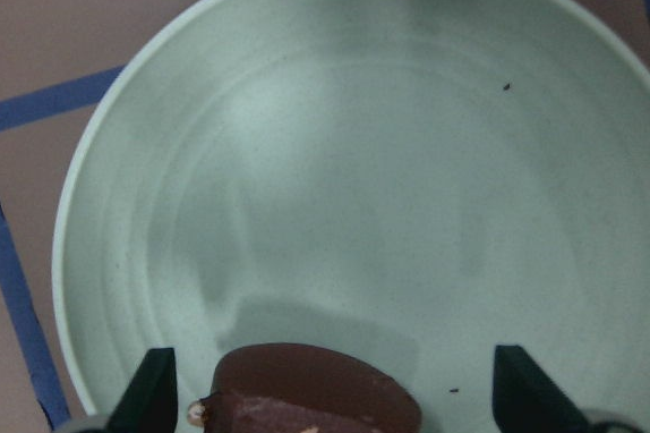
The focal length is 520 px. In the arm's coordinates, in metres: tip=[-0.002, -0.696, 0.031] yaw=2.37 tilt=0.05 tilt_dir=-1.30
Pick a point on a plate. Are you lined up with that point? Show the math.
Plate: pixel (376, 156)
Spot straight below the gripper: (328, 330)
Offset right in the image: about 0.016 m
Offset up in the image: about 0.061 m
Image right, in the arm's axes = (cos(yaw), sin(yaw)) = (cos(2.37), sin(2.37)) = (-0.717, 0.697)
Image up, in the arm's axes = (-sin(yaw), cos(yaw)) = (-0.697, -0.717)
Move = offset right * image right + offset up * image up = 0.016 * (-0.717, 0.697) + 0.061 * (-0.697, -0.717) = (-0.054, -0.033) m
Target = tip + move = (-0.002, -0.696) + (-0.054, -0.033) = (-0.056, -0.729) m
Length of the move = sqrt((-0.054)^2 + (-0.033)^2) = 0.063 m
Lined up (within 0.02 m)? 0.063 >= 0.02, so no
